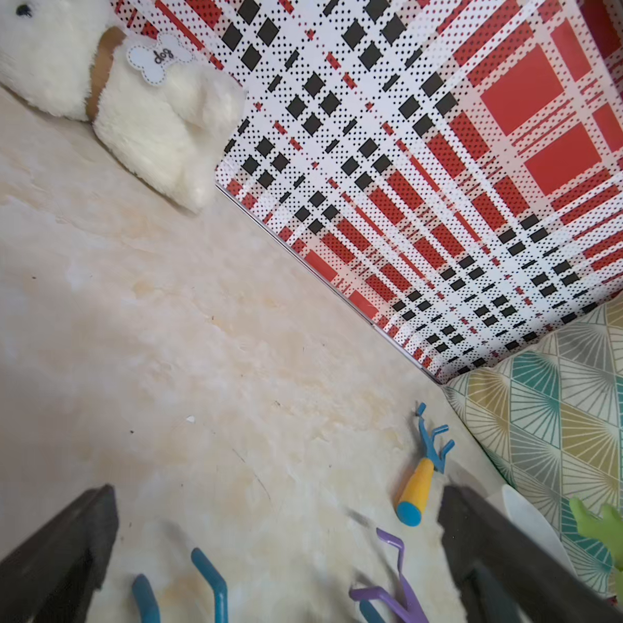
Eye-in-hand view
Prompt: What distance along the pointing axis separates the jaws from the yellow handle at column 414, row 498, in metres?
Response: The yellow handle at column 414, row 498 is 0.186 m ahead.

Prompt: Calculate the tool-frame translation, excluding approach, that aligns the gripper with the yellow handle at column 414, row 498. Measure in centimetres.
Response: It's 14.8 cm right and 25.1 cm down in the gripper's frame.

